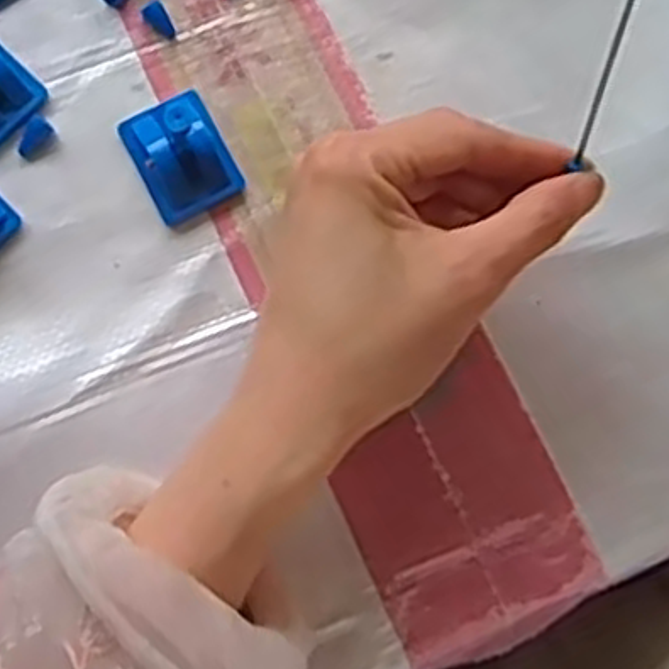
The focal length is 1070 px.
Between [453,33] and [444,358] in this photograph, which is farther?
[453,33]

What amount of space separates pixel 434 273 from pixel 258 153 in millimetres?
107

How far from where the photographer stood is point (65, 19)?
1.318 feet

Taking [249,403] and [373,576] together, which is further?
[373,576]

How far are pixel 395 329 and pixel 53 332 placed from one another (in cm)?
13.3

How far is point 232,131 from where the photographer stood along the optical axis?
40.1 cm

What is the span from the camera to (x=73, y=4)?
402mm

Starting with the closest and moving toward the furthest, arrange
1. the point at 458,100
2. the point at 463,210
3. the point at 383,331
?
the point at 383,331 → the point at 463,210 → the point at 458,100

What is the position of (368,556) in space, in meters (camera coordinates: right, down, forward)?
(0.010, 0.074, 0.391)

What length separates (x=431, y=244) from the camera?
1.082 ft

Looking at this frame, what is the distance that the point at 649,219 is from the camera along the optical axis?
42.1 centimetres

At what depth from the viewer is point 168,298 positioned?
1.285 ft

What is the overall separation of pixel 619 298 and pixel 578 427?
51mm

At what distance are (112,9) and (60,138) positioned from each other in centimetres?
5.7

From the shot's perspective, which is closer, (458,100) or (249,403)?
(249,403)

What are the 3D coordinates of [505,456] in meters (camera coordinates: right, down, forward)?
(0.058, 0.041, 0.399)

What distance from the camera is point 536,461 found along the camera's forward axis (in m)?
0.40

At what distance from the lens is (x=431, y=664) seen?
0.39m

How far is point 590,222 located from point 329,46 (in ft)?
0.39

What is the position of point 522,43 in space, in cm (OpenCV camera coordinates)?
(7.4, -11.5, 42.1)

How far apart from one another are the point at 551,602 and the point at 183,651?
0.15 m

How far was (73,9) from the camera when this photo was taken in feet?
1.32

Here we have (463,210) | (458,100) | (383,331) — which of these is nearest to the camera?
(383,331)
